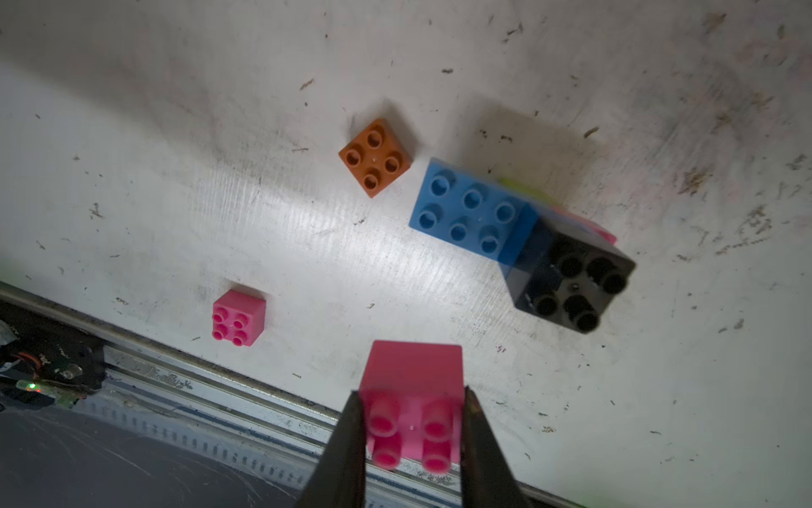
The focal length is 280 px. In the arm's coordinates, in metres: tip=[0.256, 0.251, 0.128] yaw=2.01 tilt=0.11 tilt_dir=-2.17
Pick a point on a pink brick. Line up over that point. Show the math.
Pink brick: at (413, 369)
Where the gripper would land: (415, 409)
Gap right in the picture ≈ -0.001 m
Gap up in the picture ≈ 0.015 m
Picture right, in the arm's axes = (cos(yaw), sin(yaw)) = (cos(2.01), sin(2.01)) = (-0.425, 0.905)
Picture up, in the arm's axes = (-sin(yaw), cos(yaw)) = (-0.905, -0.425)
Move = gap right × picture right + gap up × picture up = -0.001 × (-0.425, 0.905) + 0.015 × (-0.905, -0.425) = (-0.013, -0.007) m
Goal = tip + move = (0.256, 0.251) + (-0.013, -0.007) = (0.243, 0.244) m
Distance to move = √((-0.013)² + (-0.007)²) = 0.015 m
Lined up to begin with (within 0.02 m)? 0.015 < 0.02, so yes
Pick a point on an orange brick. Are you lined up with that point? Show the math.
Orange brick: at (375, 157)
Where the gripper would land: (415, 409)
Gap right in the picture ≈ -0.030 m
Gap up in the picture ≈ 0.067 m
Picture right, in the arm's axes = (cos(yaw), sin(yaw)) = (cos(2.01), sin(2.01)) = (-0.425, 0.905)
Picture up, in the arm's axes = (-sin(yaw), cos(yaw)) = (-0.905, -0.425)
Move = gap right × picture right + gap up × picture up = -0.030 × (-0.425, 0.905) + 0.067 × (-0.905, -0.425) = (-0.048, -0.056) m
Goal = tip + move = (0.256, 0.251) + (-0.048, -0.056) = (0.208, 0.195) m
Distance to move = √((-0.048)² + (-0.056)²) = 0.074 m
Lined up (within 0.02 m)? 0.074 ≥ 0.02, so no
